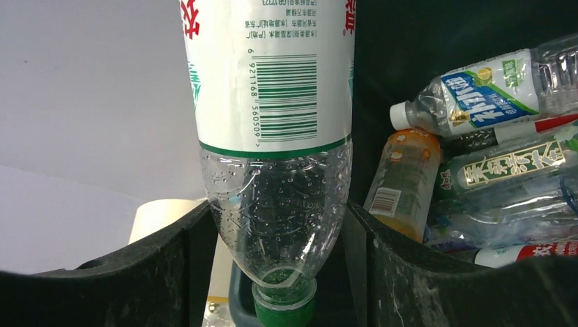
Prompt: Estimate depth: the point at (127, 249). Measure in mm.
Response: About 85 mm from the camera.

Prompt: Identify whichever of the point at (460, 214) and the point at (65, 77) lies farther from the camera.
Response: the point at (65, 77)

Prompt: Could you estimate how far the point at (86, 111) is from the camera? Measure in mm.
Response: Somewhere near 485 mm.

